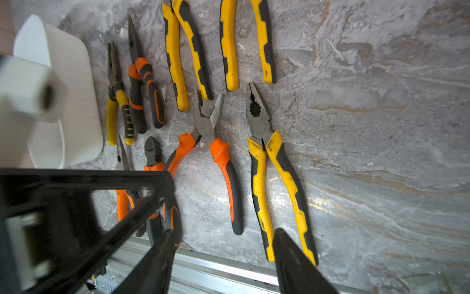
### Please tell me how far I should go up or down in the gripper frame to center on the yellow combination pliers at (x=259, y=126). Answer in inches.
up by 1.2 inches

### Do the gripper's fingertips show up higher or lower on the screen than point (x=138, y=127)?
lower

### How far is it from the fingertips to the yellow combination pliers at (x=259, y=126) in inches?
4.1 inches

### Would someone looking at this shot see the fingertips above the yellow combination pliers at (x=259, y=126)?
no

